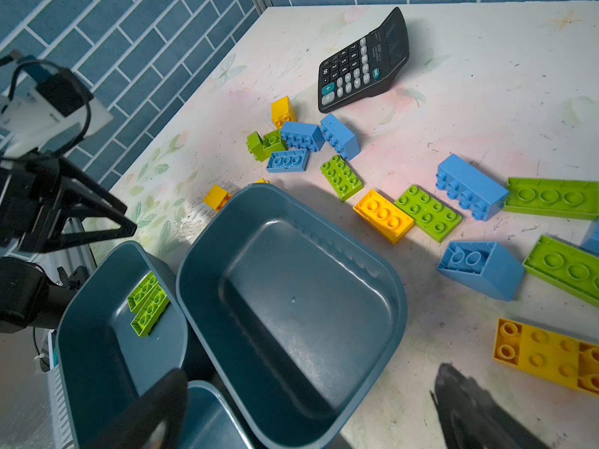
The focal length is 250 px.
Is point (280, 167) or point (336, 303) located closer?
point (336, 303)

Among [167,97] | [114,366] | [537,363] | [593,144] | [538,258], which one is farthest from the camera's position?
[167,97]

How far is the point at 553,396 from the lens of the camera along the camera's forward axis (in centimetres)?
17.7

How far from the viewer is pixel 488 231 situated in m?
0.24

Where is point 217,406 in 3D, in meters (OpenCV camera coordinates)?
(-0.086, 0.179, 0.260)

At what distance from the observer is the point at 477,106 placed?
0.31 metres

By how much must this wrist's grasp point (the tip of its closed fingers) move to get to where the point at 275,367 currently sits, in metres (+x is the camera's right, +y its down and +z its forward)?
(-0.026, 0.090, 0.172)

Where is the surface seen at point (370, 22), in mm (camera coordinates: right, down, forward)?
(133, -353, 483)

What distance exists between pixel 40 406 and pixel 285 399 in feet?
1.45

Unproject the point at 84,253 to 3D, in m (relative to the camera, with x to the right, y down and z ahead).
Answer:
(-0.454, 0.058, 0.541)

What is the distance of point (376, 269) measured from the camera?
223 millimetres

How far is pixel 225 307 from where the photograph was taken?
1.048 ft

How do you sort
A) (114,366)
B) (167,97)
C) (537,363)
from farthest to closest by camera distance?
(167,97), (114,366), (537,363)

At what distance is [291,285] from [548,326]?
0.24 meters

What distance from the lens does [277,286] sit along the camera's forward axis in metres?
0.31

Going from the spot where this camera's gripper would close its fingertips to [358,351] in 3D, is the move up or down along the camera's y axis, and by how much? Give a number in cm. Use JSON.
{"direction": "down", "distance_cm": 6.2}

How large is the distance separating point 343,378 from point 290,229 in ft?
0.57

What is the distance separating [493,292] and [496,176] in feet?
0.41

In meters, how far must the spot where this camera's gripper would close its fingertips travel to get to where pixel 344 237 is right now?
0.15

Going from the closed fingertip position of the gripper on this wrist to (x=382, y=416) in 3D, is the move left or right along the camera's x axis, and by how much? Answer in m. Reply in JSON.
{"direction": "right", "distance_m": 0.072}

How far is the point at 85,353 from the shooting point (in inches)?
13.78

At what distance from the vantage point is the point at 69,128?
0.23 metres

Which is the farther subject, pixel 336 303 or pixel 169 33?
pixel 169 33

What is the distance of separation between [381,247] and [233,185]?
0.27 m

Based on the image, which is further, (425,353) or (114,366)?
(114,366)

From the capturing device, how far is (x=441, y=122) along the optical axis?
32.3 cm

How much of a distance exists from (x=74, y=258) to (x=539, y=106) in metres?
0.81
